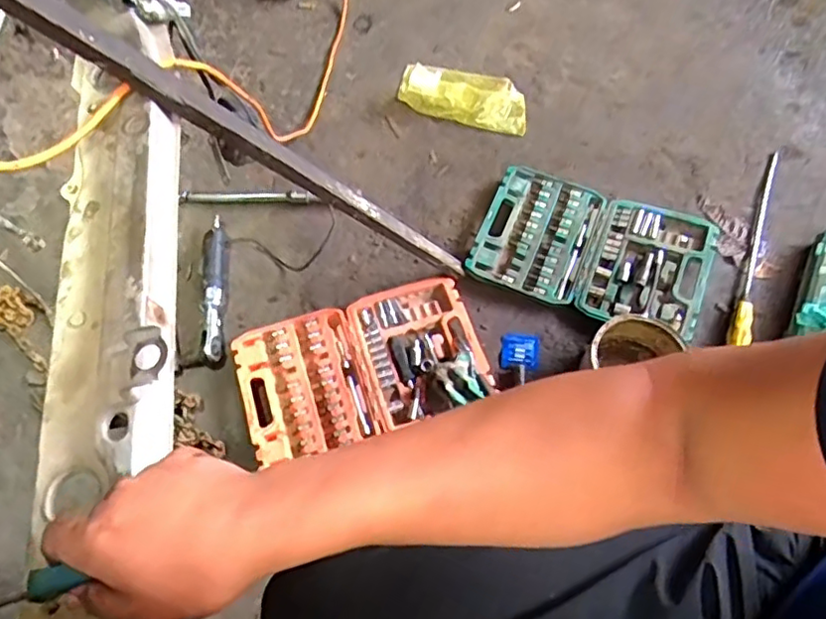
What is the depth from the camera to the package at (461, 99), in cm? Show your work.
Opposite edges: (398, 88), (526, 109)
True span parallel to the image plane ≈ 26.5 cm
Span in pixels = √((526 − 398)² + (109 − 88)²) = 130 px
Focal length ≈ 620 px
Depth = focal length × true span ÷ span in pixels = 620 × 26.5 ÷ 130 = 126.4 cm
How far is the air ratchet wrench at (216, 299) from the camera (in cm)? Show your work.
Opposite edges: (215, 216), (215, 365)
True span parallel to the image plane ≈ 26.1 cm
Span in pixels = 365 − 216 = 149 px
Depth = focal length × true span ÷ span in pixels = 620 × 26.1 ÷ 149 = 108.6 cm
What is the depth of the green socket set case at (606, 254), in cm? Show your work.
Opposite edges: (481, 220), (707, 285)
True span parallel to the image plane ≈ 41.3 cm
Span in pixels = √((707 − 481)² + (285 − 220)²) = 235 px
Depth = focal length × true span ÷ span in pixels = 620 × 41.3 ÷ 235 = 109.0 cm
